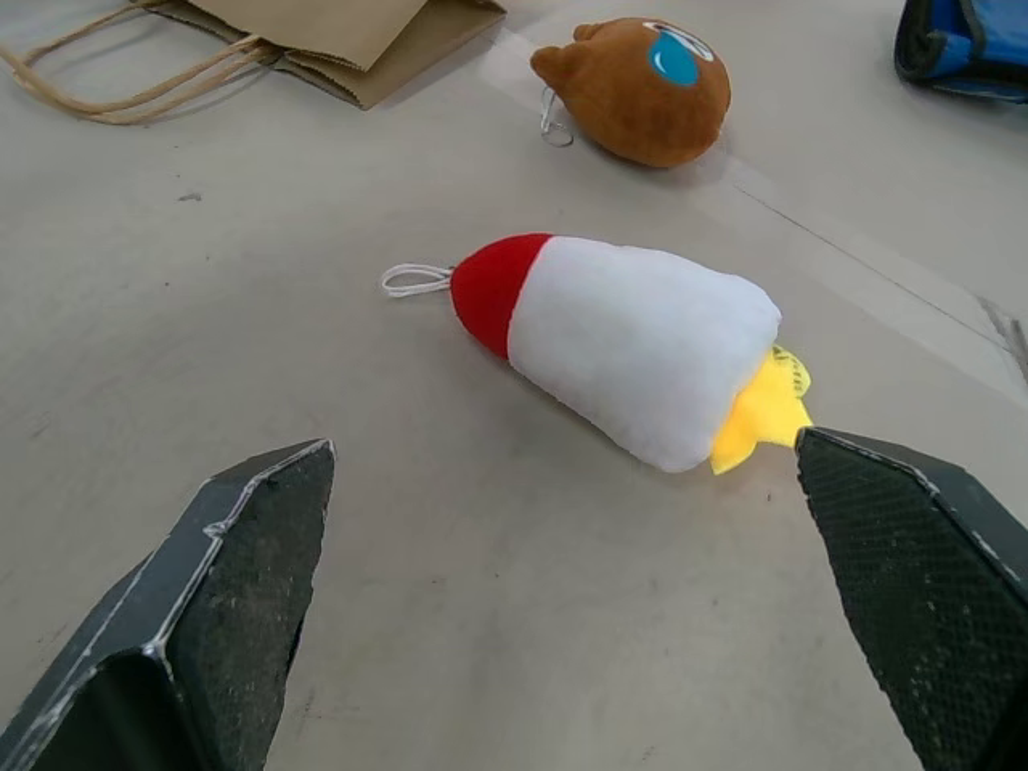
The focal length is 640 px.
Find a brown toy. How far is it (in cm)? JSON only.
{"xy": [644, 87], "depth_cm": 28.8}
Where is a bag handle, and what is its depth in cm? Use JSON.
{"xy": [251, 48], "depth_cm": 30.7}
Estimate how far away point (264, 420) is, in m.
0.20
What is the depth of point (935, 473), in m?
0.07
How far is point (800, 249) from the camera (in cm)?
30.5
